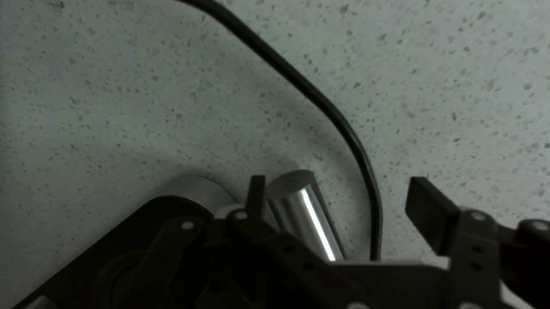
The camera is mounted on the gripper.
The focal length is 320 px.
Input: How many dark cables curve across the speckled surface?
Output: Just one
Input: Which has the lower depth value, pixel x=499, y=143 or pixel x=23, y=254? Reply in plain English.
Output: Between pixel x=499, y=143 and pixel x=23, y=254, the one more in the foreground is pixel x=499, y=143.
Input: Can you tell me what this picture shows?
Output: A dark gripper is over a pale speckled surface, with a shiny metal cylinder, a black and silver object and a dark cable in view.
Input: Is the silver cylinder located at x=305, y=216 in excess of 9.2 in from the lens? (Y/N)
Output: N
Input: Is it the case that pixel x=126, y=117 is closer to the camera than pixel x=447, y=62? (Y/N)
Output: N
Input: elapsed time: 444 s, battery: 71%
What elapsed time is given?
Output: 444 s
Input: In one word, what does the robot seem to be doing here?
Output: Grasping
